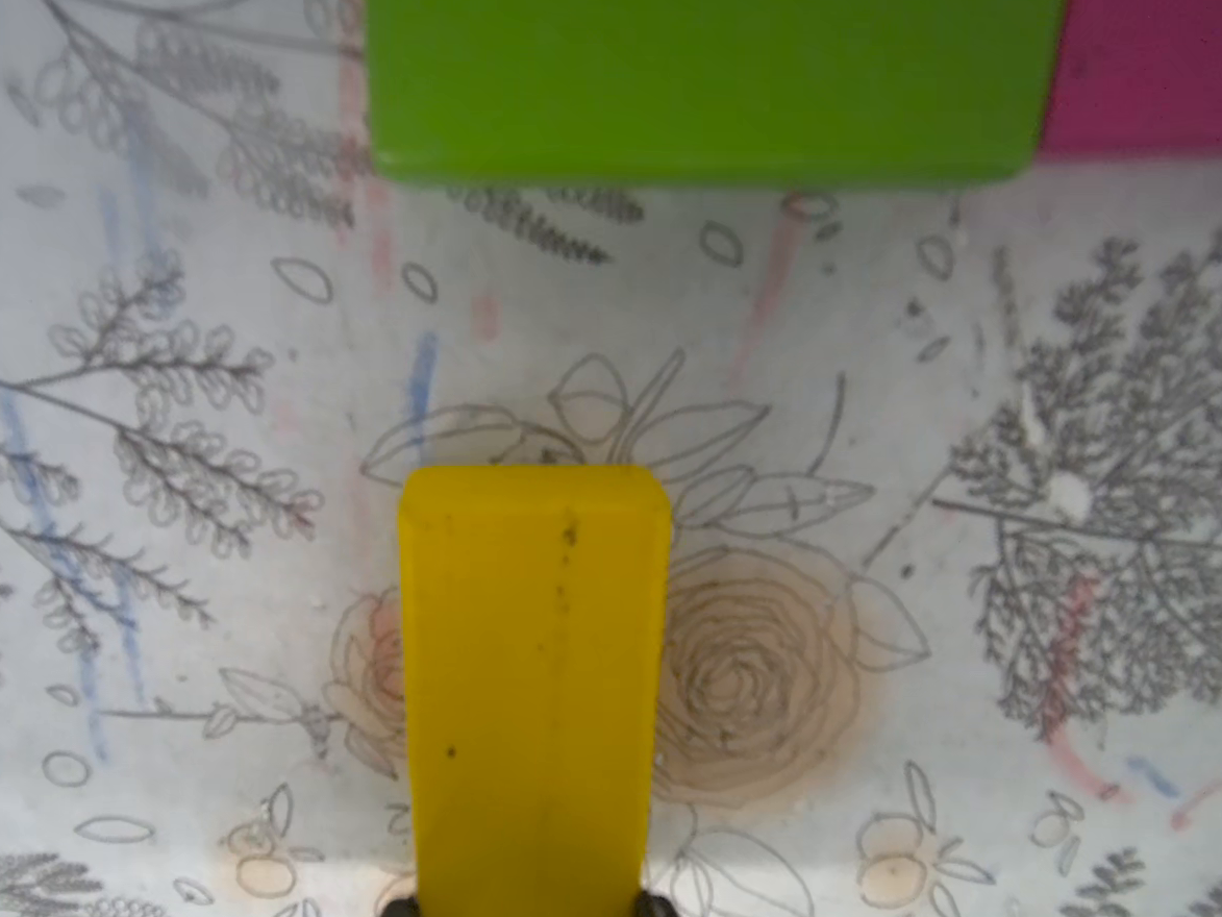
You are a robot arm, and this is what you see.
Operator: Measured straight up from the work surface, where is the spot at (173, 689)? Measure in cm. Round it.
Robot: It's 0 cm up.
